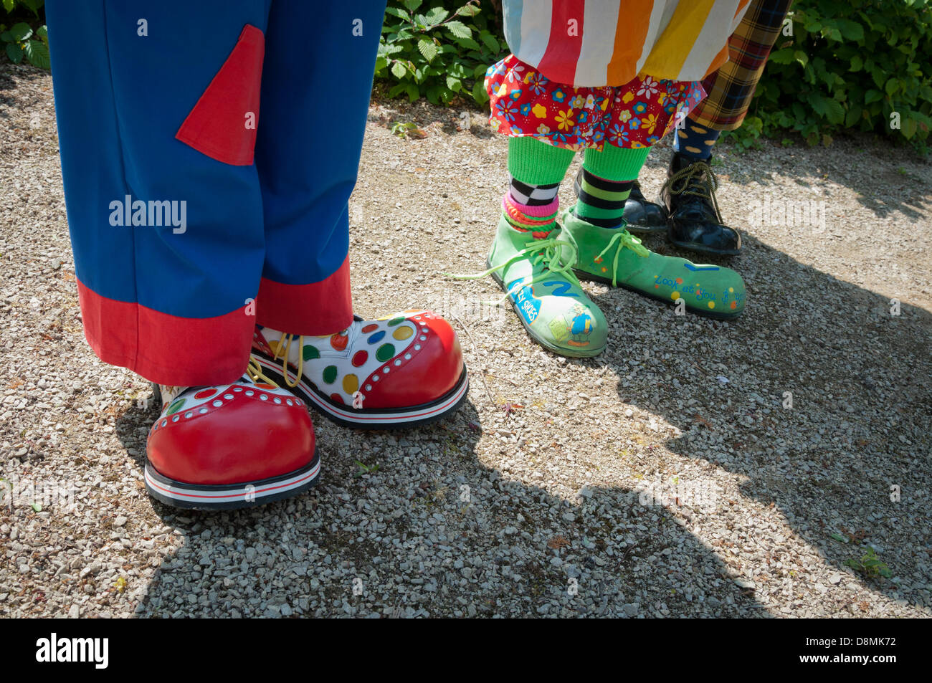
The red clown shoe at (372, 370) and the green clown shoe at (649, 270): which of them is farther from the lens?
The green clown shoe

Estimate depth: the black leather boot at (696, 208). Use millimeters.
1531 mm

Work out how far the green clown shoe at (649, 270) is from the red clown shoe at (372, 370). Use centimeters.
51.1 cm

